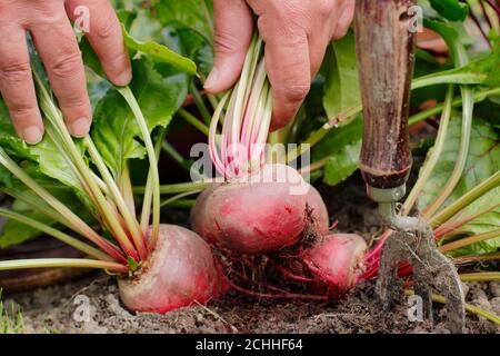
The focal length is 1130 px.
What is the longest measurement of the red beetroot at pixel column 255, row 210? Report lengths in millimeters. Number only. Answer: 71
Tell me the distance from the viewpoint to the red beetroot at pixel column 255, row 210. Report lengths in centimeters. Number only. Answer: 66.5
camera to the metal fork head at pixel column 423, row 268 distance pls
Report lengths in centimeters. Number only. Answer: 65.5
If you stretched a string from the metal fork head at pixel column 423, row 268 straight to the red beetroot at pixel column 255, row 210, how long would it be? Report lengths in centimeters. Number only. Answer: 10.4
